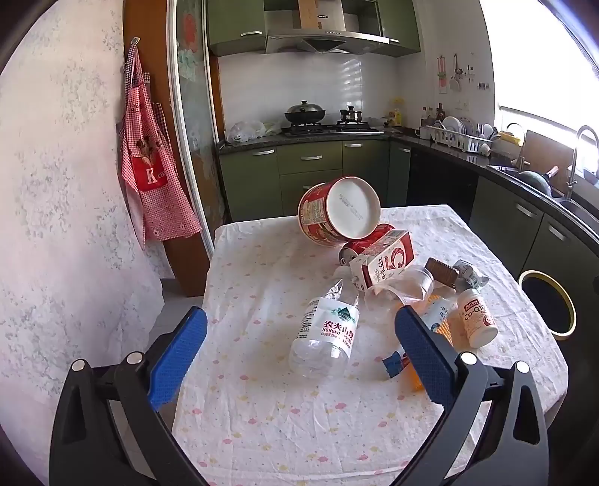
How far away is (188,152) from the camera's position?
33.84 inches

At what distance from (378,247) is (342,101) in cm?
200.3

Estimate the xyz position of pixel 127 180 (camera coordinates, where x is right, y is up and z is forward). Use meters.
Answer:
(-0.739, 0.286, 0.773)

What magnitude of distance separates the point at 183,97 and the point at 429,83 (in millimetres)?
1891

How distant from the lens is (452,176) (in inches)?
39.17

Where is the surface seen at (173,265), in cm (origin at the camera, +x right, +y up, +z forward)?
(-70.8, -11.3, 117.5)

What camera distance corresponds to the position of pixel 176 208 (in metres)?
0.917

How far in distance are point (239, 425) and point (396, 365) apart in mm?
189

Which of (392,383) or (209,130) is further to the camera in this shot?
(209,130)

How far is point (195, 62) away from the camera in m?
0.956

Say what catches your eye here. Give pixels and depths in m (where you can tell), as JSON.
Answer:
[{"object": "orange packet", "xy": [445, 331]}, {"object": "noodle cup", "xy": [338, 211], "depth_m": 0.364}, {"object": "soda can", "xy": [368, 243]}, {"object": "blue-cornered wrapper", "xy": [392, 363], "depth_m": 0.219}, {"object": "milk carton", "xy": [383, 264], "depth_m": 0.315}]

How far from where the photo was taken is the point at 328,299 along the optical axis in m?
0.278

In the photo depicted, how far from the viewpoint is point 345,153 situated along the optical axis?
155.2 centimetres

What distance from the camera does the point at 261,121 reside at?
5.854 ft

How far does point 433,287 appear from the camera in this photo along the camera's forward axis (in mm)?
275

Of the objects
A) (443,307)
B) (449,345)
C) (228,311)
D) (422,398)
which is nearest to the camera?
(449,345)

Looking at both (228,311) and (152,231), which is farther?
(152,231)

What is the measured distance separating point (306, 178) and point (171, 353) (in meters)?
1.639
